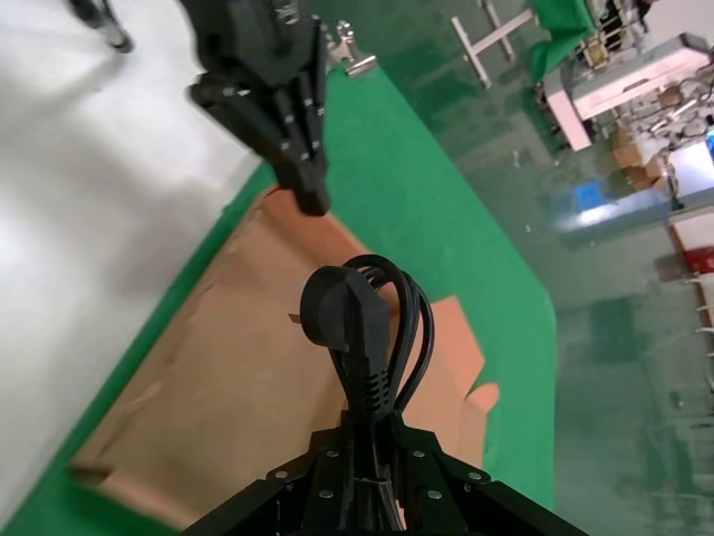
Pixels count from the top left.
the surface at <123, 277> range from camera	308 mm
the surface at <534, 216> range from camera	3149 mm
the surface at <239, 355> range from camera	338 mm
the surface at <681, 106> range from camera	4163 mm
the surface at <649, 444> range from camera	3079 mm
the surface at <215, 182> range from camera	389 mm
